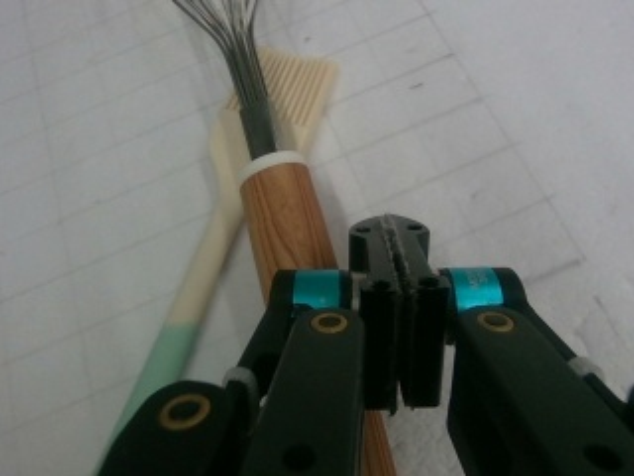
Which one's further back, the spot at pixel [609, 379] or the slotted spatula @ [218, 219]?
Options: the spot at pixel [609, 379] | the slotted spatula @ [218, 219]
the slotted spatula @ [218, 219]

